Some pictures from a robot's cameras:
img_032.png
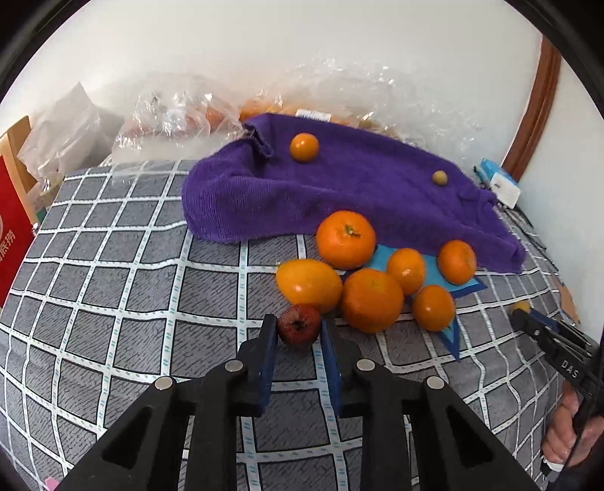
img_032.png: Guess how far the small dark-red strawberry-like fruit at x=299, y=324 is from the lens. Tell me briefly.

About 0.112 m from the camera.

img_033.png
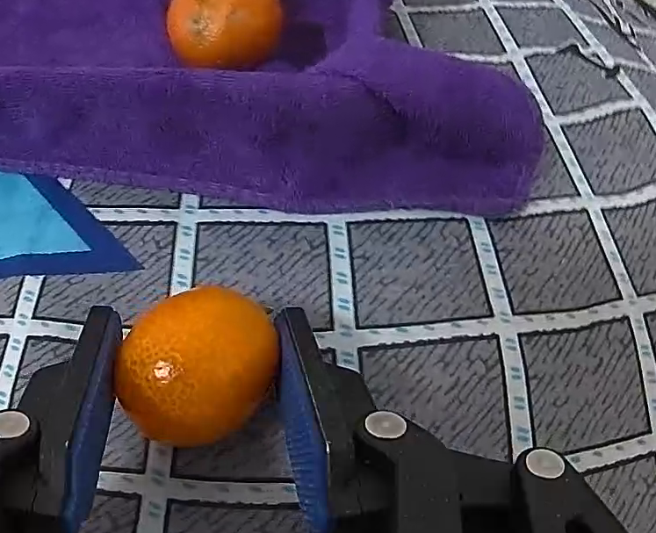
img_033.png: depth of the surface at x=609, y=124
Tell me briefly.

Maybe 0.179 m.

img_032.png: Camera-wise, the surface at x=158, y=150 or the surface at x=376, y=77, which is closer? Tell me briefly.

It's the surface at x=158, y=150.

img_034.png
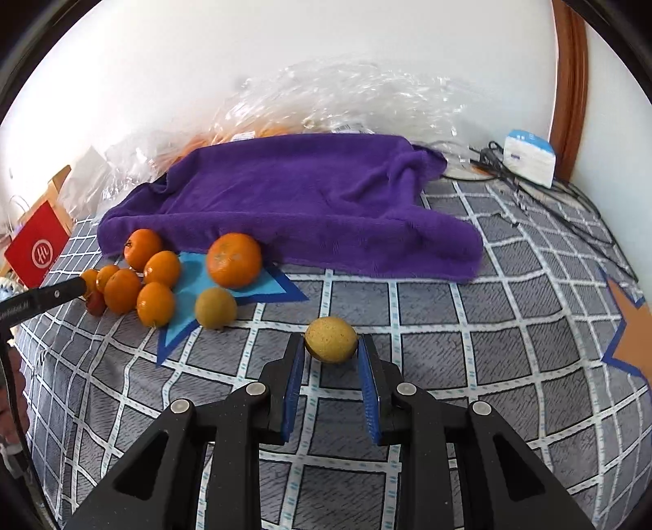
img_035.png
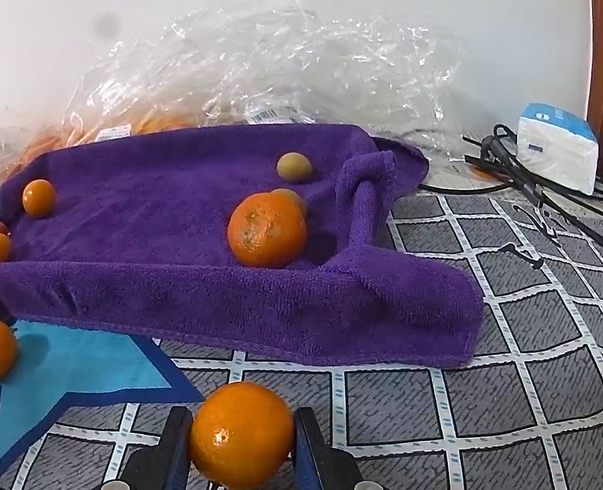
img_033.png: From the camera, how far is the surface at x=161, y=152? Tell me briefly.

Maybe 0.145 m.

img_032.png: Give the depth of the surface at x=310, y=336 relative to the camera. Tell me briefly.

0.112 m, roughly.

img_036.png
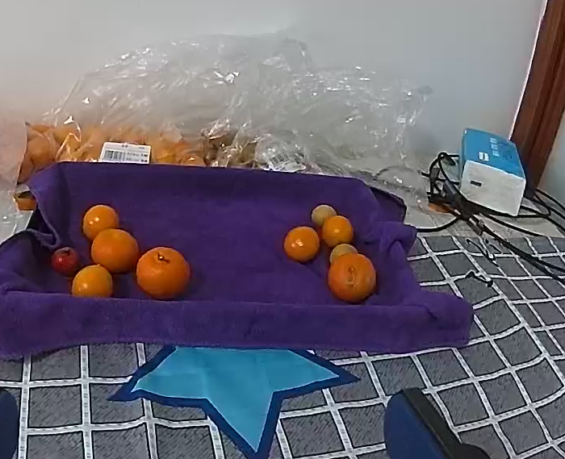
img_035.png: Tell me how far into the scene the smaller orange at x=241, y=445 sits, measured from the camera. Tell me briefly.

Approximately 0.091 m.

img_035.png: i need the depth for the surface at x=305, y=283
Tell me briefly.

Estimated at 0.145 m.

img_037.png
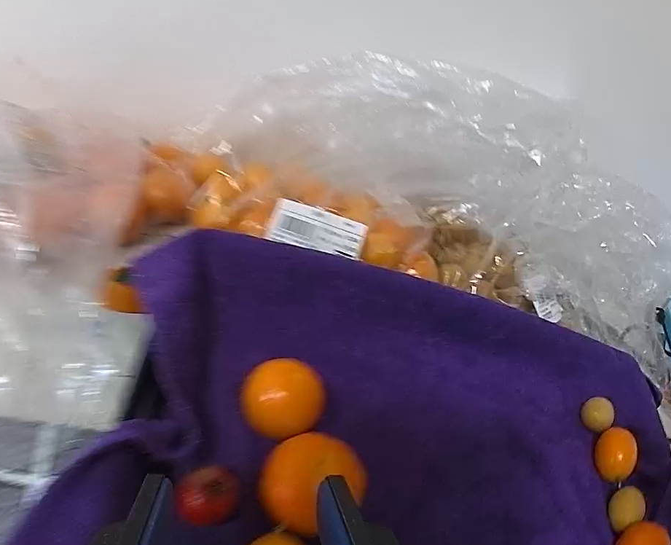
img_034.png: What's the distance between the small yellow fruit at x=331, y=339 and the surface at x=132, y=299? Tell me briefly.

0.167 m

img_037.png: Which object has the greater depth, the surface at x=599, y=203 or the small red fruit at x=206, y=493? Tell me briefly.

Farther: the surface at x=599, y=203

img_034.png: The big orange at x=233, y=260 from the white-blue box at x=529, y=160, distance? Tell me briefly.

Around 0.405 m, point to point.

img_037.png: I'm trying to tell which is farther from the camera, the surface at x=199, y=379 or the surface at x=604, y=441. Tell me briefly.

The surface at x=604, y=441 is deeper.

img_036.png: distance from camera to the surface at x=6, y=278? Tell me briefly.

Close to 0.315 m.

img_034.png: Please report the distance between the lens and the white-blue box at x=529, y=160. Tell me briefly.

Around 0.255 m.

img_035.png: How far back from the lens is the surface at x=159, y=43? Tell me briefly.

Estimated at 0.373 m.

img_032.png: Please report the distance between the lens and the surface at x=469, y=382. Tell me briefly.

0.116 m, roughly.

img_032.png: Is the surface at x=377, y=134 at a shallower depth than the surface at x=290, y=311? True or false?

False

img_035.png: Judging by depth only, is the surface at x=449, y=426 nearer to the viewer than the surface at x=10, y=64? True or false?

True

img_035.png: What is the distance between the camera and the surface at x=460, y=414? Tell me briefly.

Close to 0.131 m.

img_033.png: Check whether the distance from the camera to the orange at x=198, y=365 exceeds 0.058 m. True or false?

True

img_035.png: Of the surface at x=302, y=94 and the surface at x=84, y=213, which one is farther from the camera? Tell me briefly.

The surface at x=302, y=94 lies farther out.

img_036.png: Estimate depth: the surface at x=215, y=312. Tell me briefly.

The surface at x=215, y=312 sits about 0.342 m away.

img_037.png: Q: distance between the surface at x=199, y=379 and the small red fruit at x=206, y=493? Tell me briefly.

About 0.057 m.

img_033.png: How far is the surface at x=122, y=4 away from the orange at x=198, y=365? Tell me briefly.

Around 0.184 m, point to point.

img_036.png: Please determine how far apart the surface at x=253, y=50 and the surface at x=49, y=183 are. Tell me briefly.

Just about 0.301 m.

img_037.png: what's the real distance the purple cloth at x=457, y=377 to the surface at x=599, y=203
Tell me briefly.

approx 0.211 m

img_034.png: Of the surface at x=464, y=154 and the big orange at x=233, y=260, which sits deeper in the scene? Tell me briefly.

The surface at x=464, y=154 is further away.

